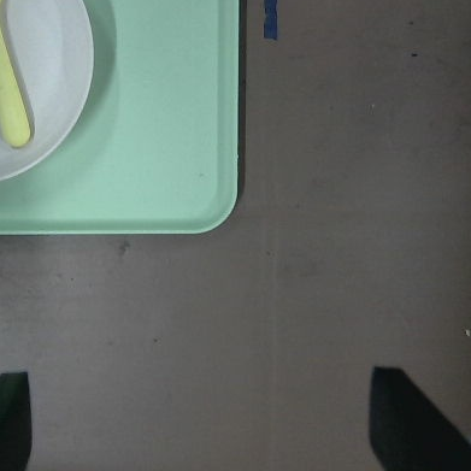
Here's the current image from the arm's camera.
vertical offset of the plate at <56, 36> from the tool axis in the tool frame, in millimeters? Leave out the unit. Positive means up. 142
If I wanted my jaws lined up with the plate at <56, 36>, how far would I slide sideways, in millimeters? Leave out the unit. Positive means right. -91
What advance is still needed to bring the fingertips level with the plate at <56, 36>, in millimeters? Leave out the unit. 283
